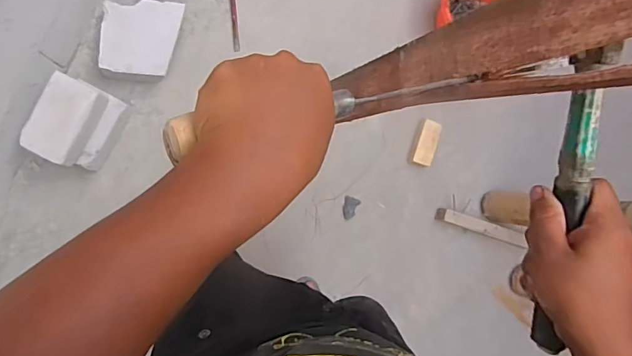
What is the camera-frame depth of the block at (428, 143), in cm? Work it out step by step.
Edges: (432, 120), (421, 167)
Real size parallel to the image plane ~ 13.9 cm
Size in the image = sqrt((432 - 421)**2 + (167 - 120)**2) = 48 px
Focal length ~ 450 px
Distance from the camera = focal length * real size / size in the image = 450 * 13.9 / 48 = 130.3 cm
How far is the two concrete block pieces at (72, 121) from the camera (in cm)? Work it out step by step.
Edges: (92, 85), (52, 164)
Real size parallel to the image plane ~ 21.7 cm
Size in the image = sqrt((92 - 52)**2 + (164 - 85)**2) = 89 px
Distance from the camera = focal length * real size / size in the image = 450 * 21.7 / 89 = 109.7 cm
